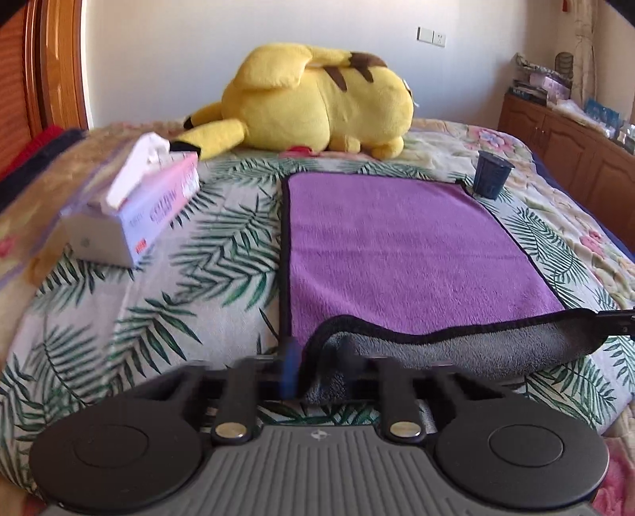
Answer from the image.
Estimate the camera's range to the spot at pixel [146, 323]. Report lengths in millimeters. Roughly 179 mm.
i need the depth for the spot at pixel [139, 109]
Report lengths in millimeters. Roughly 1179 mm.
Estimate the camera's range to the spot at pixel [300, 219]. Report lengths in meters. Roughly 0.288 m.
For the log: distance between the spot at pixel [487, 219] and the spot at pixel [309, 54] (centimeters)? Roughly 42.1 cm.
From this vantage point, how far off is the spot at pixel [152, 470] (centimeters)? Roughly 4.2 cm.
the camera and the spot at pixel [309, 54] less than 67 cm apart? Yes.
